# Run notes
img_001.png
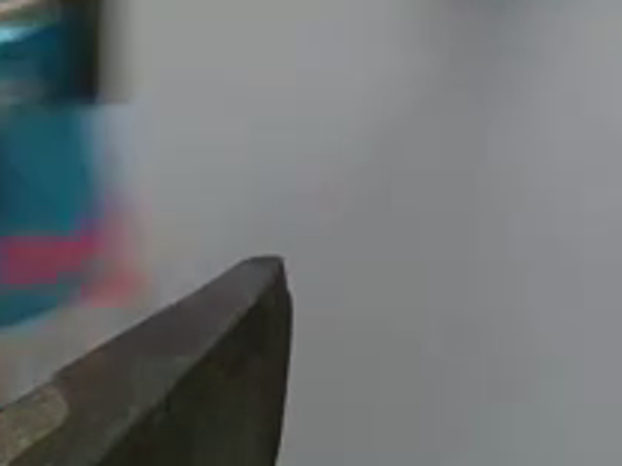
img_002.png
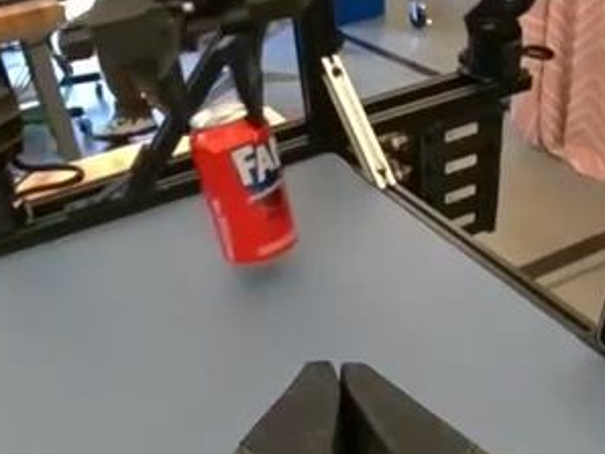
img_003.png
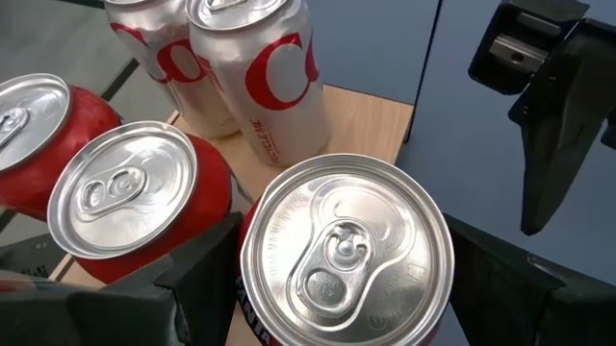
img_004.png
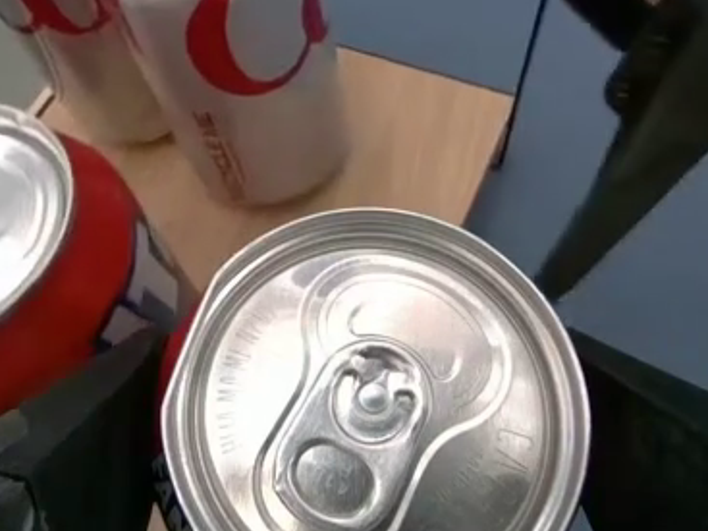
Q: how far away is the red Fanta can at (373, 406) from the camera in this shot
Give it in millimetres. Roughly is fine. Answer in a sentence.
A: The red Fanta can at (373, 406) has a depth from the camera of 81 mm.
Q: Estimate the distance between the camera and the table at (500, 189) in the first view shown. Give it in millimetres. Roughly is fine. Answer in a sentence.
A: The picture puts the table at (500, 189) in the first view shown at a depth of 448 mm.
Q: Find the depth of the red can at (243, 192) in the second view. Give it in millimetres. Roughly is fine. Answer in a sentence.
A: The scene depth at the red can at (243, 192) in the second view is 504 mm.
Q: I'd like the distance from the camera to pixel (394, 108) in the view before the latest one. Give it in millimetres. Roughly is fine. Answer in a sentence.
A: The picture puts pixel (394, 108) in the view before the latest one at a depth of 260 mm.
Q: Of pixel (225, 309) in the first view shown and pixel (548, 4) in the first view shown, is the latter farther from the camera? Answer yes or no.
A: yes
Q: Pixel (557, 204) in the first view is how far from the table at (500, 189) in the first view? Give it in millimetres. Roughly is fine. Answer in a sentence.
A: A string stretched from the table at (500, 189) in the first view to pixel (557, 204) in the first view would measure 28 mm.
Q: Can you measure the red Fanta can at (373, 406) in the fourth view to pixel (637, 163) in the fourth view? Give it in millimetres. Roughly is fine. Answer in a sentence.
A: Going straight from the red Fanta can at (373, 406) in the fourth view to pixel (637, 163) in the fourth view covers 98 mm.
